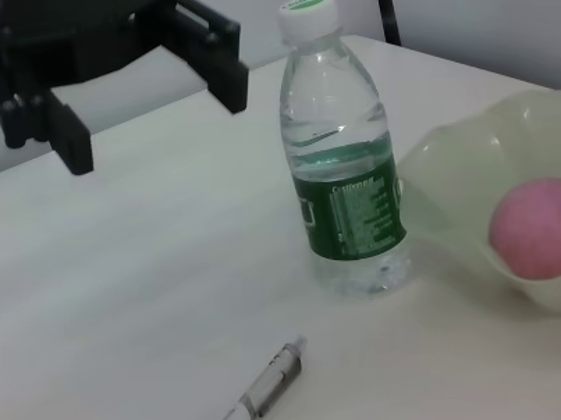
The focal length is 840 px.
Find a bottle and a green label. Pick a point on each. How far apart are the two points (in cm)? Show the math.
Bottle: at (334, 121), depth ≈ 46.3 cm
Green label: at (352, 214), depth ≈ 47.5 cm
Gap in the image plane ≈ 5.3 cm
Depth gap = 47.5 - 46.3 = 1.2 cm
Total distance = √(gap in the image plane² + depth gap²) = √(5.3² + 1.2²) = 5.4 cm
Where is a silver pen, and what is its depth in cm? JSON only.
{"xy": [284, 367], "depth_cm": 45.4}
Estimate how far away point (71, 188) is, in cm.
77.6
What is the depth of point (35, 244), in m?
0.697
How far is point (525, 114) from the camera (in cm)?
54.9
